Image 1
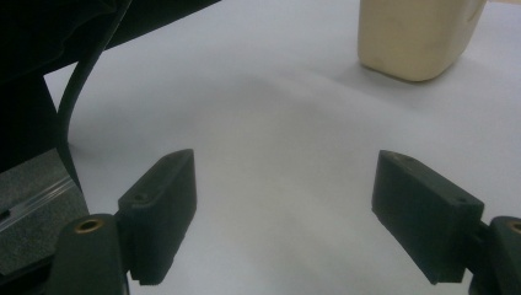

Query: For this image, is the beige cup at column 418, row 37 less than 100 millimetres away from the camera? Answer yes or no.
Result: no
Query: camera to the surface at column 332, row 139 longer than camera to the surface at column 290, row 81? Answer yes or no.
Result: no
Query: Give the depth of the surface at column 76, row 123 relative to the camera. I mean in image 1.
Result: about 307 millimetres
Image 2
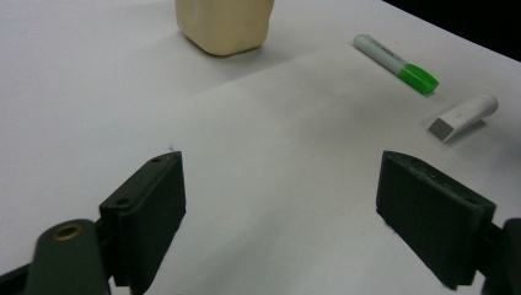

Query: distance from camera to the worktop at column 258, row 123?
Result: about 227 millimetres
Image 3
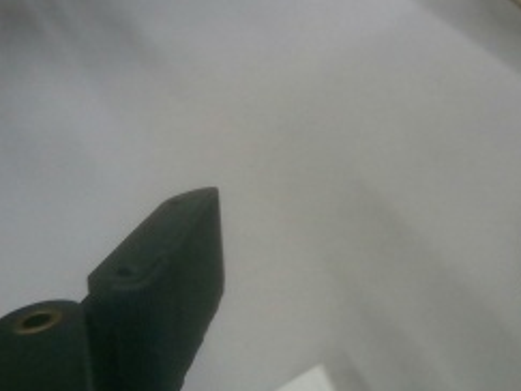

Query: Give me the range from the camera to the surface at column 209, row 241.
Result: about 95 millimetres
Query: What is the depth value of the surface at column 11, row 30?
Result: about 308 millimetres
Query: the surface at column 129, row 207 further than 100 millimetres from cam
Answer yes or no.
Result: yes
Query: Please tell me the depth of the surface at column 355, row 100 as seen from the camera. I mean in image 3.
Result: about 225 millimetres
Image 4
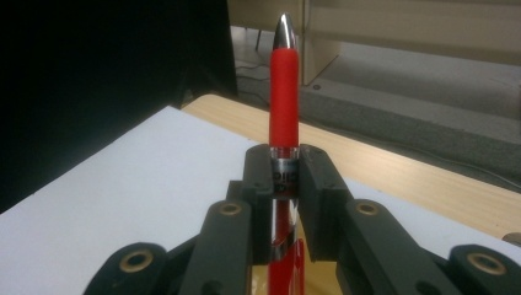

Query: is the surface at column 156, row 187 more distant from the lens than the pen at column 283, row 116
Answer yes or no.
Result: yes
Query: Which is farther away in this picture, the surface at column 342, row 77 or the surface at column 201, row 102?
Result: the surface at column 342, row 77
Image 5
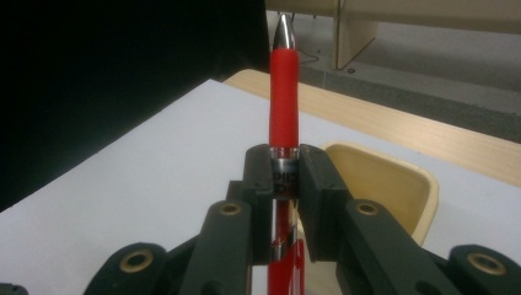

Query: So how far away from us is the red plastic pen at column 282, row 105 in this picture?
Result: about 84 millimetres
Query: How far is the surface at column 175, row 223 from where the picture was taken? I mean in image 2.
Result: about 89 millimetres
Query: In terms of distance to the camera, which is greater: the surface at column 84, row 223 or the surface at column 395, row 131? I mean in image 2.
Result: the surface at column 395, row 131
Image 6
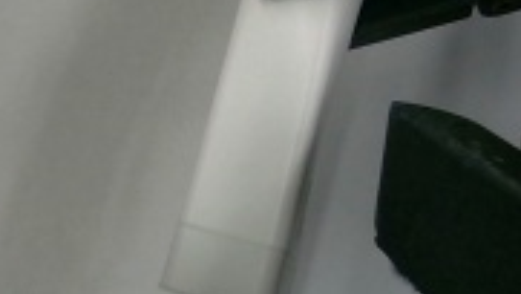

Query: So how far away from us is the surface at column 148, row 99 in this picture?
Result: about 192 millimetres
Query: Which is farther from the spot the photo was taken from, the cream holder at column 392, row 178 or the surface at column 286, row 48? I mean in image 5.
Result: the cream holder at column 392, row 178
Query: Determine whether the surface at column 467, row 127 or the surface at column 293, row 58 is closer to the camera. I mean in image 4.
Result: the surface at column 293, row 58
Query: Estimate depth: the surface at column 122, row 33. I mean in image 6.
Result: about 195 millimetres
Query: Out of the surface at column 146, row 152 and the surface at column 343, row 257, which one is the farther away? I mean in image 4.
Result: the surface at column 146, row 152
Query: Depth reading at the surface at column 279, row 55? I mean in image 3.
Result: about 251 millimetres
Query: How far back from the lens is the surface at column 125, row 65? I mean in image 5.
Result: about 812 millimetres
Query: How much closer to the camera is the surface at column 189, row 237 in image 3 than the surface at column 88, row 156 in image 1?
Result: 179 millimetres
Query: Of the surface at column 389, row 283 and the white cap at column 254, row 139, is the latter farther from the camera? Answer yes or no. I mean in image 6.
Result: no
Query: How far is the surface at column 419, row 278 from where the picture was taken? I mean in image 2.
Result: about 159 millimetres
